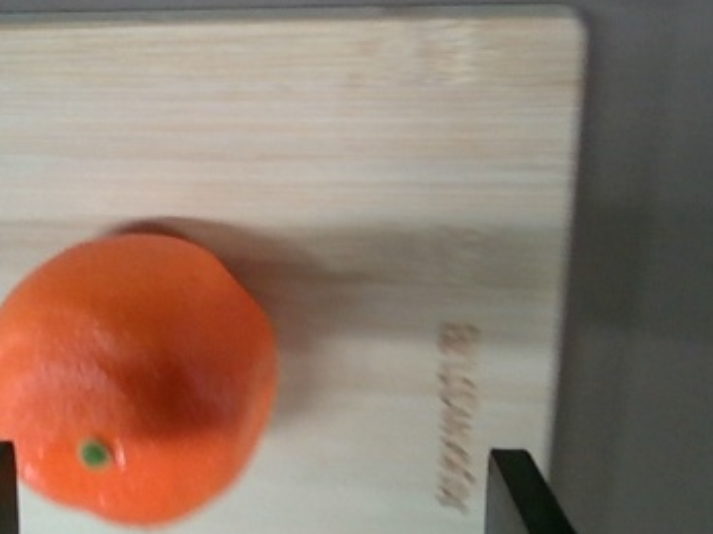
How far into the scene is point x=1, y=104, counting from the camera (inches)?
Its depth is about 8.2 inches.

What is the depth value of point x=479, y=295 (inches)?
Maybe 8.7 inches.

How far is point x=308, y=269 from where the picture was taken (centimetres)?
The camera is 22.3 centimetres from point x=308, y=269.

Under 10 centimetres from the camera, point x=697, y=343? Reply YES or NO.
NO

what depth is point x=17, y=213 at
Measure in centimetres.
About 22.4 centimetres from the camera.

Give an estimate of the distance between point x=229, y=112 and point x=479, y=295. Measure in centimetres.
8.3 centimetres

